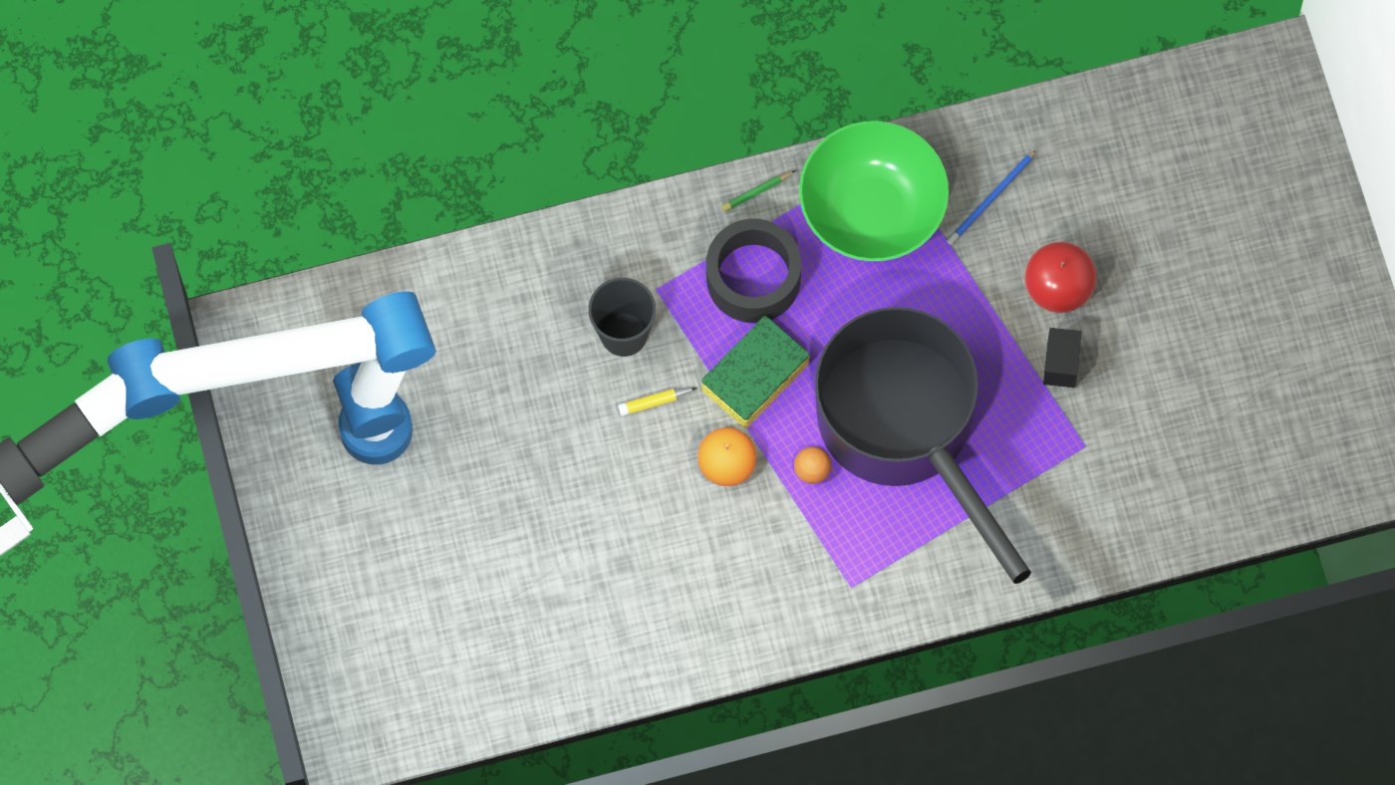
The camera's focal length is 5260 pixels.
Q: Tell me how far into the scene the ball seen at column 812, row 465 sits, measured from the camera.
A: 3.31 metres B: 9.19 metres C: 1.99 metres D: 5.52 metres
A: D
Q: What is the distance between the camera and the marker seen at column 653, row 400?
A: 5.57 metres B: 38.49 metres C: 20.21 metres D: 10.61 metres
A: A
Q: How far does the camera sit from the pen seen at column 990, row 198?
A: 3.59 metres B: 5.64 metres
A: B
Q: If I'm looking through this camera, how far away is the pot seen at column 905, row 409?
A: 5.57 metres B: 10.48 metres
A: A
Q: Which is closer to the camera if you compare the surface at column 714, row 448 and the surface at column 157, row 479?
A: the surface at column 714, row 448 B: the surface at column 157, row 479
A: A
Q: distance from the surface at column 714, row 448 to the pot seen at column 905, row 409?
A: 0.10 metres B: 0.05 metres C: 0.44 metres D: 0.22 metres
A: D
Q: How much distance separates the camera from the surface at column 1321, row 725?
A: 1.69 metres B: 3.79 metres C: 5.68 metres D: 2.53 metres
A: C
